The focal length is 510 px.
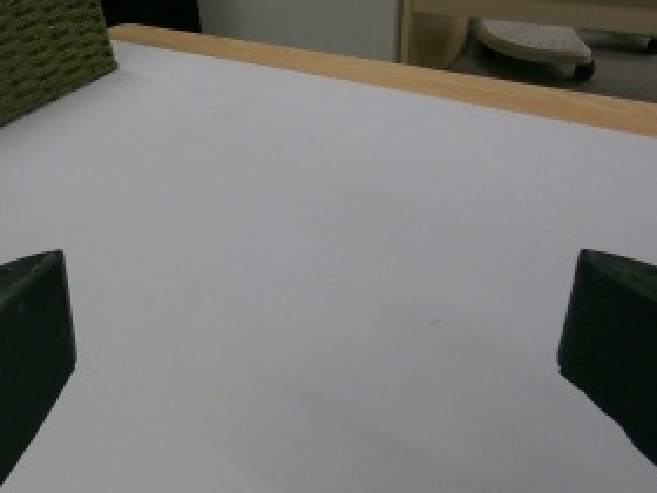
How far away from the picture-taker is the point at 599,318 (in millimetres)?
89

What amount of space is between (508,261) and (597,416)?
9.0 centimetres

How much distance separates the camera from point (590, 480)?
0.195 metres

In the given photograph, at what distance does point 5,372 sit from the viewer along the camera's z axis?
66 mm

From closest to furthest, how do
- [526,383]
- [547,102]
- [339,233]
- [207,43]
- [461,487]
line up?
[461,487], [526,383], [339,233], [547,102], [207,43]

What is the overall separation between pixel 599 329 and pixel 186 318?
0.676ft

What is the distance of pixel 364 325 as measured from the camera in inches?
9.89

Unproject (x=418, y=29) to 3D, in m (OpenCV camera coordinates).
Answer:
(0.264, -0.645, 1.536)

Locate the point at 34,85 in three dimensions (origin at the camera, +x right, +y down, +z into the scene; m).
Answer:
(-0.270, -0.148, 0.436)

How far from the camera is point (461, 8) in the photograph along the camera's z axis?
140.3cm

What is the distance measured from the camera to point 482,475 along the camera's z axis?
19.6 cm

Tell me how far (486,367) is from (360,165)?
0.559ft

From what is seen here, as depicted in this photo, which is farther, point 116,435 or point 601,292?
point 116,435

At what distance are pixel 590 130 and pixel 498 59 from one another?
1.687 metres

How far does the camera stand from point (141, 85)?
1.567 feet

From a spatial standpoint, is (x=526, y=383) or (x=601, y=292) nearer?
(x=601, y=292)

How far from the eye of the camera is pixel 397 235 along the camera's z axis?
0.298 meters

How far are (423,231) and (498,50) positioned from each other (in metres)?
1.730

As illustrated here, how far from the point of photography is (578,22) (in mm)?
1295

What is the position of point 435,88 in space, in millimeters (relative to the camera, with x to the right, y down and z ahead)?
(97, -146, 481)

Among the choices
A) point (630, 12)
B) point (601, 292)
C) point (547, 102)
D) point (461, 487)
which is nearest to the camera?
point (601, 292)

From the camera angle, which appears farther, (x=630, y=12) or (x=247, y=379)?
(x=630, y=12)

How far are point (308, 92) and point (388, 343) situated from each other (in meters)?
0.274
